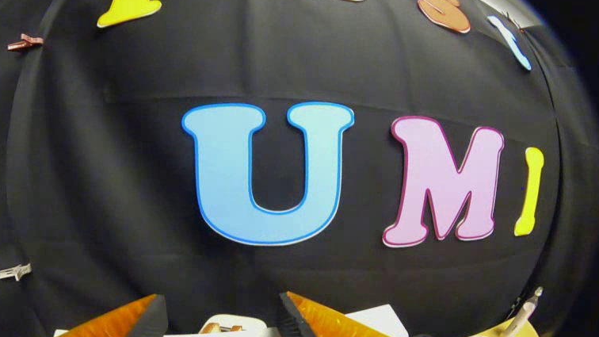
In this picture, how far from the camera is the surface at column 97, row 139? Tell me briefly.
I'd say 16.1 inches.
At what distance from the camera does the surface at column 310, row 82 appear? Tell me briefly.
Depth: 18.5 inches.
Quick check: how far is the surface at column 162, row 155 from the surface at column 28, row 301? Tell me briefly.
The distance is about 24.9 inches.
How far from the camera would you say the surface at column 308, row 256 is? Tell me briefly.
I'd estimate 18.7 inches.
